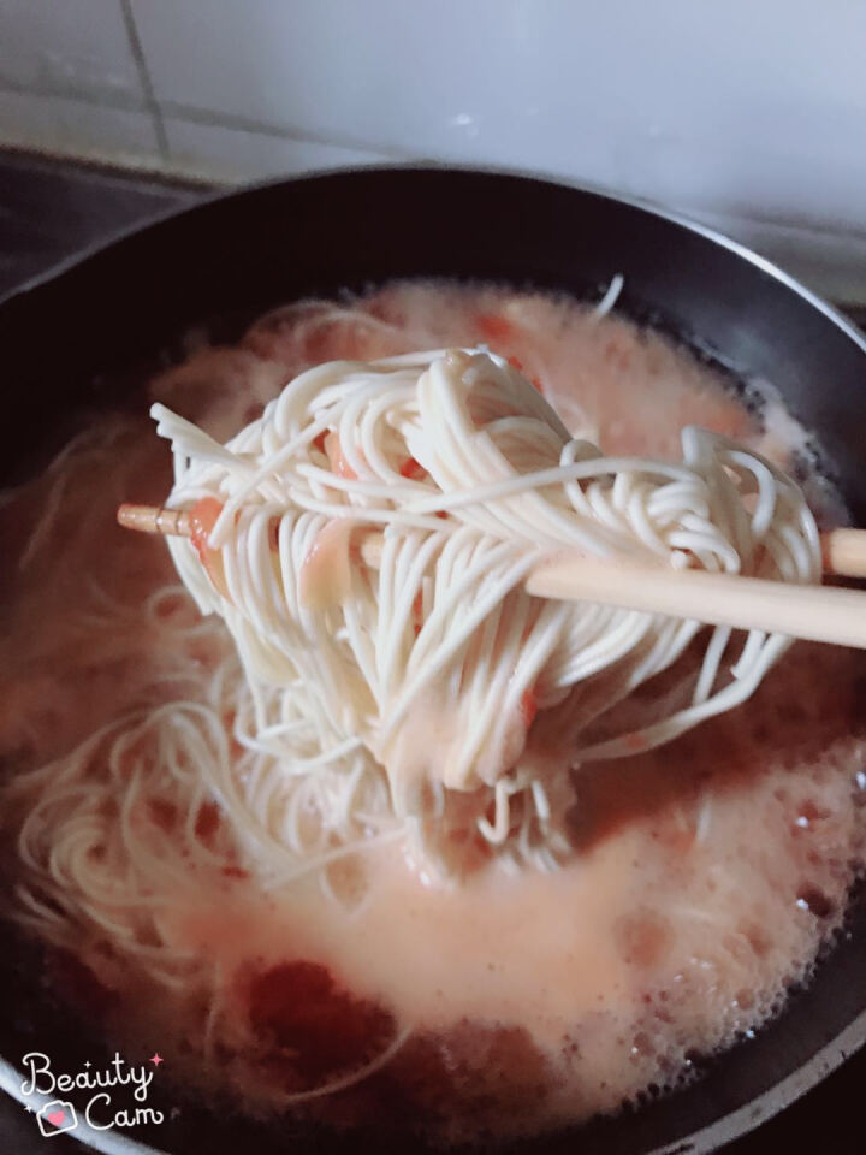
Between the noodle bundle located at (461, 591) and the spot at (571, 118), the greater distance from the camera belongs to the spot at (571, 118).
Between the spot at (15, 615) and the spot at (283, 603), the greater distance from the camera belongs to the spot at (15, 615).
The noodle bundle located at (461, 591) and the spot at (283, 603) sit about 4.0 cm from each other.
The spot at (642, 876) and the spot at (571, 118) sit about 19.9 cm from each other.
The camera depth at the spot at (642, 876) is 39.3 cm.
